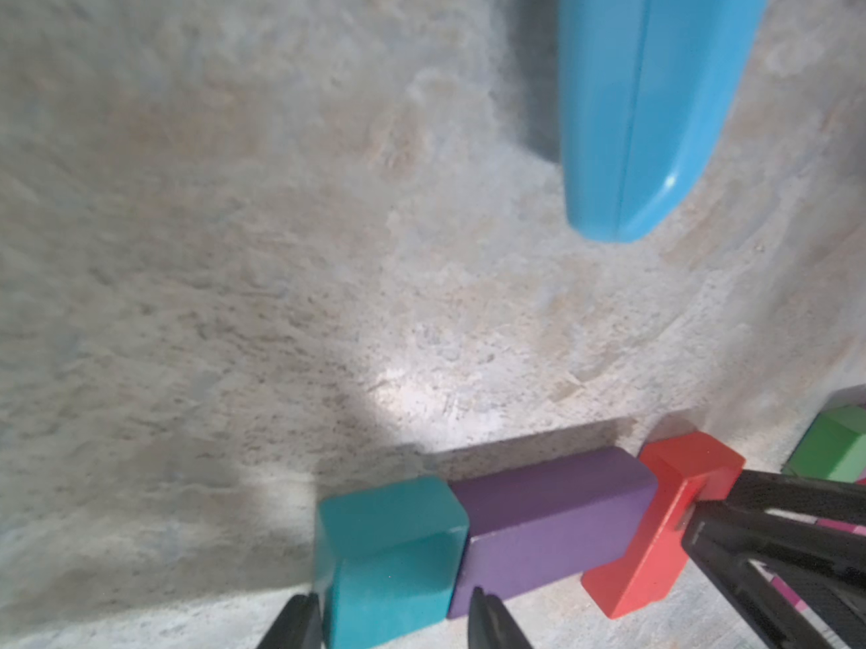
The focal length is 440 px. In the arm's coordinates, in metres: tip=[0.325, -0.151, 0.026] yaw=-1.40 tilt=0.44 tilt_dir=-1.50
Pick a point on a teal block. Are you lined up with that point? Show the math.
Teal block: pixel (388, 562)
Going straight down, the gripper lands at: (399, 607)
Error right in the image ≈ -0.002 m
Error up in the image ≈ 0.016 m
Image right, in the arm's axes = (cos(yaw), sin(yaw)) = (cos(-1.40), sin(-1.40)) = (0.170, -0.985)
Image up, in the arm's axes = (-sin(yaw), cos(yaw)) = (0.985, 0.170)
Move = error right × image right + error up × image up = -0.002 × (0.170, -0.985) + 0.016 × (0.985, 0.170) = (0.015, 0.005) m
Goal = tip + move = (0.325, -0.151) + (0.015, 0.005) = (0.340, -0.146) m
Length of the move = √(0.015² + 0.005²) = 0.016 m
Lined up (within 0.02 m)? 0.016 < 0.02, so yes
